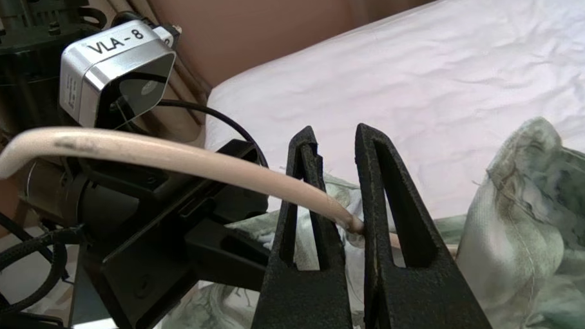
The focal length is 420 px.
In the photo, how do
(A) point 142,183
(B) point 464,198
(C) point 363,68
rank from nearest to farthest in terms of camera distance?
(A) point 142,183
(B) point 464,198
(C) point 363,68

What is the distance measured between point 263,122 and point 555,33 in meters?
0.548

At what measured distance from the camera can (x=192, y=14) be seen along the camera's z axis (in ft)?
5.079

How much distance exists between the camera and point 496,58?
0.712 m

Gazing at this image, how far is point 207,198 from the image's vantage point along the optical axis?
0.225 m

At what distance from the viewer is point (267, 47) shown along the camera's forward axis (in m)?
1.678

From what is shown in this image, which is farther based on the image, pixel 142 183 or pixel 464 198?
pixel 464 198

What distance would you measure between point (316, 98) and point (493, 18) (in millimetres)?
378

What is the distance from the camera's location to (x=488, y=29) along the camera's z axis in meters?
0.764

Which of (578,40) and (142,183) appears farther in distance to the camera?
(578,40)

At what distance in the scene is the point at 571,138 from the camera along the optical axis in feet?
1.872

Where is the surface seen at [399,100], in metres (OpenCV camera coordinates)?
(0.189, -0.114, 0.732)

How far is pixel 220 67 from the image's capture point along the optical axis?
1.725m

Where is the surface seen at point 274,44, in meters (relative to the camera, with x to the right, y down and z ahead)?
(-0.074, -0.488, 1.677)

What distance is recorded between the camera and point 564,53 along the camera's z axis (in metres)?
0.660

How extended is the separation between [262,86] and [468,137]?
17.20 inches

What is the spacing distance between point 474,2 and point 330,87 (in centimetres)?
35.0

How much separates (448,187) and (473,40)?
0.335 m

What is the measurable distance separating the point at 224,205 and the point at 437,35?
714mm

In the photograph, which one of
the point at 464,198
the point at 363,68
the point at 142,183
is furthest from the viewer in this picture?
the point at 363,68

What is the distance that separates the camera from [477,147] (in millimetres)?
620

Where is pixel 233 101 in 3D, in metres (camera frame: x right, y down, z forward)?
(-0.127, -0.135, 0.886)
